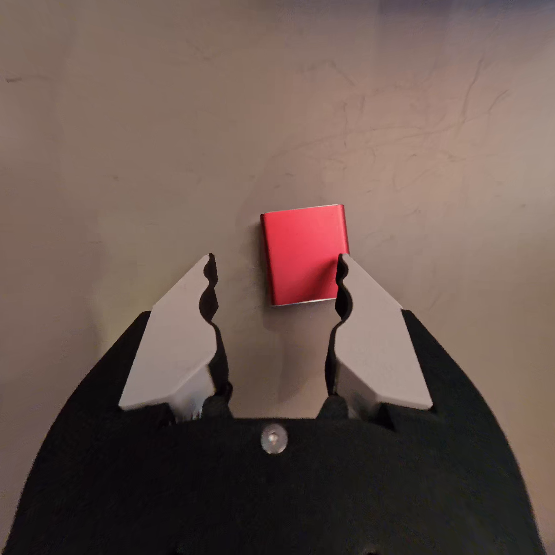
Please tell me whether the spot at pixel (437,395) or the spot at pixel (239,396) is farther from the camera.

The spot at pixel (239,396), it's more distant.

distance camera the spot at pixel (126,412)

Close to 5.8 cm.

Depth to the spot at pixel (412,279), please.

Its depth is about 18.1 cm.

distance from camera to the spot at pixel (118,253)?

17.4 cm from the camera.

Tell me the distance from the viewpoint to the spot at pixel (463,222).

I'd say 18.1 cm.

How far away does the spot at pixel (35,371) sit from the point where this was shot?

17.3 cm, roughly.

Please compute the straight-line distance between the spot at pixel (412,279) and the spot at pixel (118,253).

Straight line: 22.5 cm.

